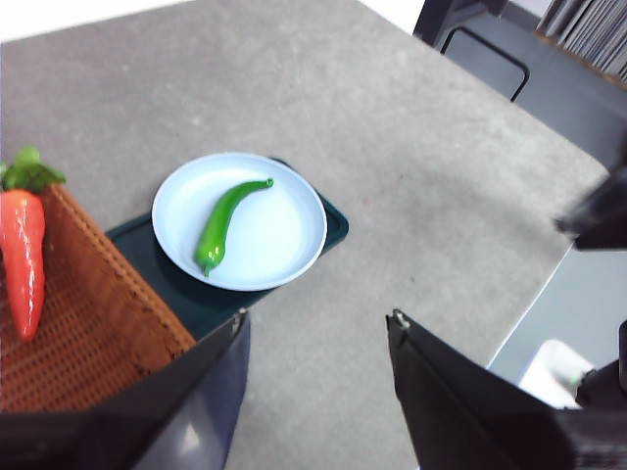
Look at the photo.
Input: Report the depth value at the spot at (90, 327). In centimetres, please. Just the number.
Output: 41.8
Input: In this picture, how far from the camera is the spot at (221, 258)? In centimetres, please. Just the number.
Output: 49.5
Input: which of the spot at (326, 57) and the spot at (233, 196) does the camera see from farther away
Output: spot at (326, 57)
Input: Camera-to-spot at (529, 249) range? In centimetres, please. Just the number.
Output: 64.0
